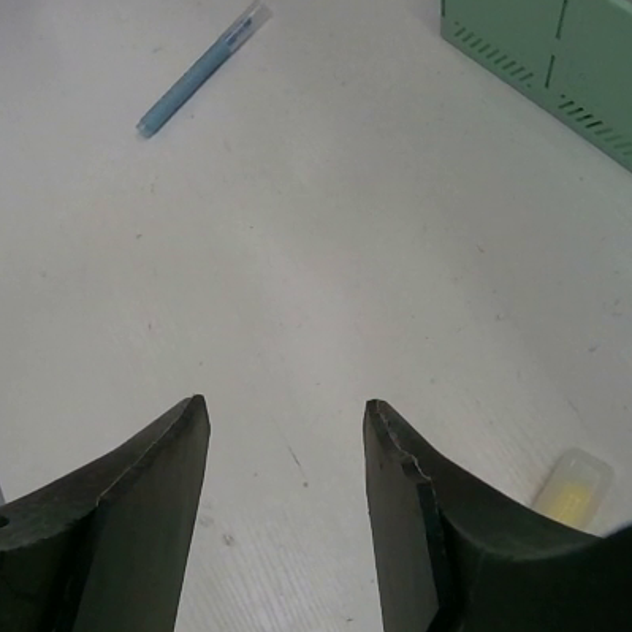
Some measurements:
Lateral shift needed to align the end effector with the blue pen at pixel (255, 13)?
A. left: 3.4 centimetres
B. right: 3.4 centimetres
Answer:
A
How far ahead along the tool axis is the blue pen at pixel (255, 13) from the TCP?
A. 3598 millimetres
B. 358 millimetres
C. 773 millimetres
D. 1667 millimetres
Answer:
B
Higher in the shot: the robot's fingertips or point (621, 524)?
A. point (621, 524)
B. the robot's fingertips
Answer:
B
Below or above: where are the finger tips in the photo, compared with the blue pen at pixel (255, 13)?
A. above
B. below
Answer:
B
